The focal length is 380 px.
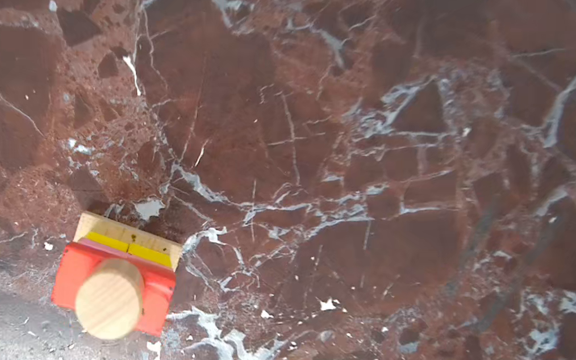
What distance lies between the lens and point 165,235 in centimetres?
27.3

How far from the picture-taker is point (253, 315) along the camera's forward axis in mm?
297

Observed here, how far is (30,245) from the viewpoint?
0.241 m

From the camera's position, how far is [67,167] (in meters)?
0.249

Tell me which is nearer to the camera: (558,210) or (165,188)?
(165,188)

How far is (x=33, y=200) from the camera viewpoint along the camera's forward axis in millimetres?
242

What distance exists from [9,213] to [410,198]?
0.305m

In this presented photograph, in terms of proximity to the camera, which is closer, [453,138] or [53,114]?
[53,114]

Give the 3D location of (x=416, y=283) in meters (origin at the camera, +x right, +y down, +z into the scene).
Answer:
(0.098, 0.079, 0.341)

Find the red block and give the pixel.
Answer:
(68, 281)

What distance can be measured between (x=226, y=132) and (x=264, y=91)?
1.57 inches

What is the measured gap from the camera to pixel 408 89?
0.334 metres

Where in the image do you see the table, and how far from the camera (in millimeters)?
[422,104], 338 millimeters

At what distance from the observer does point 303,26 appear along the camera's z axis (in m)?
0.306

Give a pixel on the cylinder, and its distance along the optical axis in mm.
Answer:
(108,301), 152 mm

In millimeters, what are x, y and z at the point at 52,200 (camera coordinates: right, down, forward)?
(-169, 13, 246)

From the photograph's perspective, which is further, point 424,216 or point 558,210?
point 558,210

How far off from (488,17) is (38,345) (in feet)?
1.362

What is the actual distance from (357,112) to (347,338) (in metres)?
0.166

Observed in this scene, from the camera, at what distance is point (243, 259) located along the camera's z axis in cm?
29.3
